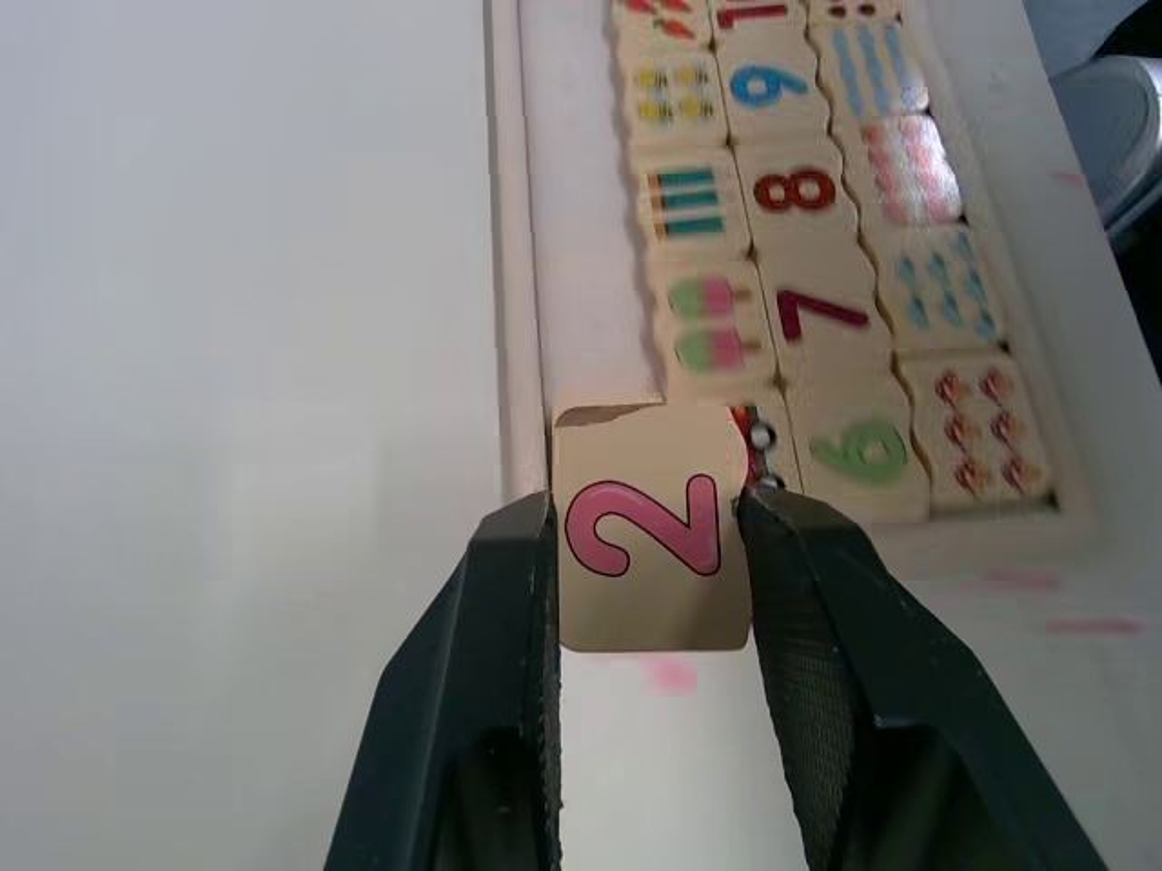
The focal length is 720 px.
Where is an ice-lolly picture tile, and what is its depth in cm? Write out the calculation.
Position in the image: (974, 421)
Endpoints: (958, 354), (996, 505)
Apparent size = sqrt((996 - 958)^2 + (505 - 354)^2) = 156 px
Actual size: about 3.7 cm
Distance from the camera = focal length * actual size / apparent size = 720 * 3.7 / 156 = 17.1 cm
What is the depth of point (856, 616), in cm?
6.8
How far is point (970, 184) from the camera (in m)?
0.189
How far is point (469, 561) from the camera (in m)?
0.079
